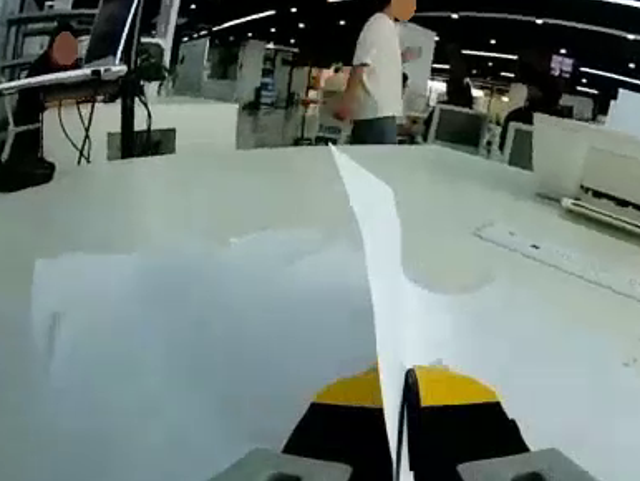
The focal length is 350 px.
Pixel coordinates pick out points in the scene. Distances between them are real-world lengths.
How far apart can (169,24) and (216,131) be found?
172.9 centimetres

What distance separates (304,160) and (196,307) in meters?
0.438

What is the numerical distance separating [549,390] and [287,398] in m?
0.124

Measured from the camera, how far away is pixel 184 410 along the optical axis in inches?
4.84

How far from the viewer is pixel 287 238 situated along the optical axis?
0.932ft

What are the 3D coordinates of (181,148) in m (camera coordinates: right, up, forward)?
(-0.806, 0.490, 1.828)

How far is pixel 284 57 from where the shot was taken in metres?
4.631

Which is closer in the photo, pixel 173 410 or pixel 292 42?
pixel 173 410

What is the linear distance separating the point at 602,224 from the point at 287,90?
5.029 m

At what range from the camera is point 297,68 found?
15.828 ft

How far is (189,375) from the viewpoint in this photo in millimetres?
141

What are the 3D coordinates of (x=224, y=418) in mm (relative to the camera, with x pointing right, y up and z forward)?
(-41, -69, 122)

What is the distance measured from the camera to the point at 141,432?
0.355 ft

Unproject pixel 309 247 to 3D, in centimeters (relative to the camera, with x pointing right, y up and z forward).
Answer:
(-0.9, -0.6, 27.2)

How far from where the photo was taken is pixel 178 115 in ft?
5.707

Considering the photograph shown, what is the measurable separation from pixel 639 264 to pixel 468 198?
26.0 centimetres

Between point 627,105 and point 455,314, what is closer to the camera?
point 455,314

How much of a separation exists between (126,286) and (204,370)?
0.087m

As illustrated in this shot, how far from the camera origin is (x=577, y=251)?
0.304 meters

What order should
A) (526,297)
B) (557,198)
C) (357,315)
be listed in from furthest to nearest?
(557,198)
(526,297)
(357,315)

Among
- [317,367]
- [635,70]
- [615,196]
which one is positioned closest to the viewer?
[317,367]

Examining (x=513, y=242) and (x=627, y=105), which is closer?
(x=513, y=242)

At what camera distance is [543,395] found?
0.431ft
